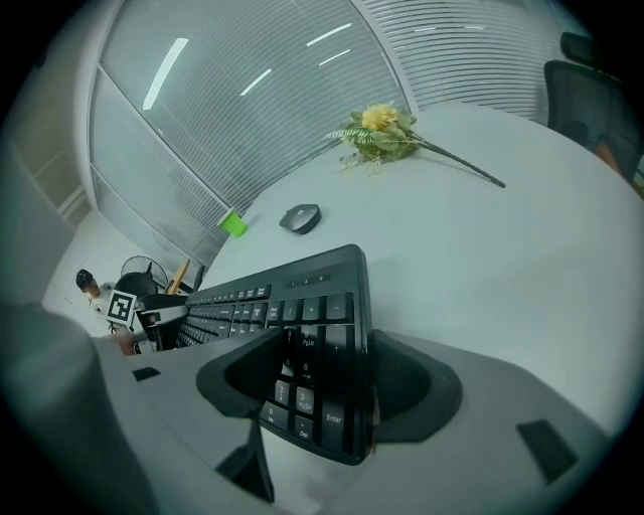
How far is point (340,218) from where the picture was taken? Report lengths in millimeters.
205 millimeters, roughly.
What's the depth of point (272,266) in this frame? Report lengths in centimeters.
Around 22.9 centimeters.
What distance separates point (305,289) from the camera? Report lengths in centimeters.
Estimated at 11.6 centimeters.
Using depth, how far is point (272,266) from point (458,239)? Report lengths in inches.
9.1 inches or so.
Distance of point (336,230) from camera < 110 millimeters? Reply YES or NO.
NO
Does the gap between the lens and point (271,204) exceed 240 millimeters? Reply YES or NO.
YES
